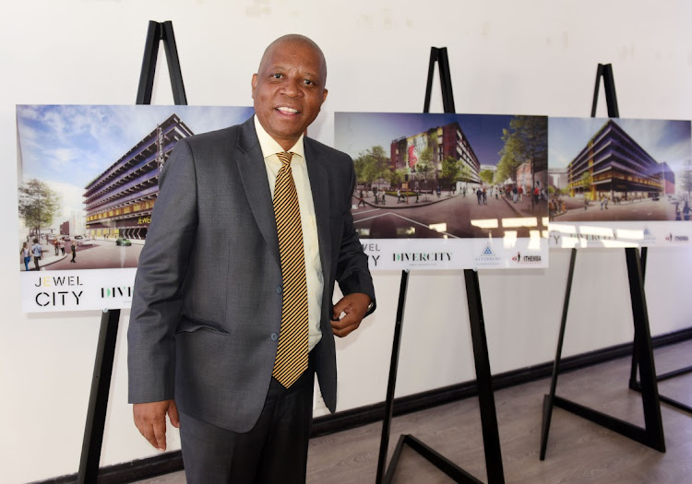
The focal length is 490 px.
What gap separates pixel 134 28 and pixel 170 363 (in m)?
1.73

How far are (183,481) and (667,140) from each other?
312 cm

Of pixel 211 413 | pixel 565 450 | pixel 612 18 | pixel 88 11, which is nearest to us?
pixel 211 413

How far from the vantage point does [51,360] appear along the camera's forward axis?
2.16m

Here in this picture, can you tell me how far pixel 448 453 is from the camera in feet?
8.66

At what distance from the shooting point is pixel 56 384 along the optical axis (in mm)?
2182

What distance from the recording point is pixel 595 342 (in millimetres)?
3857

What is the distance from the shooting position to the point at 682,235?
8.89 feet

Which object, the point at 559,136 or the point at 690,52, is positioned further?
the point at 690,52

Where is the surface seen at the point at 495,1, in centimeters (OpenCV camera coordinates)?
(94, -151, 305)

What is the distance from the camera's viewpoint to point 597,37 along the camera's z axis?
3.44 meters

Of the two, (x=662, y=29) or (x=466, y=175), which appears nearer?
(x=466, y=175)

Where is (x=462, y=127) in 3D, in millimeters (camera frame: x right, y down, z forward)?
(523, -513, 2176)

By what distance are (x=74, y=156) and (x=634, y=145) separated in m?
2.72

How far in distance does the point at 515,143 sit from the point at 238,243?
1552mm

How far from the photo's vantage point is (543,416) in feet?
8.94

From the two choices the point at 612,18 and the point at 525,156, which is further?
the point at 612,18

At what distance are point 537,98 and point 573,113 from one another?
33 centimetres

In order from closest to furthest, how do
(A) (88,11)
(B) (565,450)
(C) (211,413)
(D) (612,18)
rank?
1. (C) (211,413)
2. (A) (88,11)
3. (B) (565,450)
4. (D) (612,18)

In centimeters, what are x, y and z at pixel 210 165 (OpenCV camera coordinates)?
(-32, -18, 114)

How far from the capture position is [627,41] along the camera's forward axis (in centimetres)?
358

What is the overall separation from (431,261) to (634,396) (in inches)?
87.2

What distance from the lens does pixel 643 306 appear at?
2.65 metres
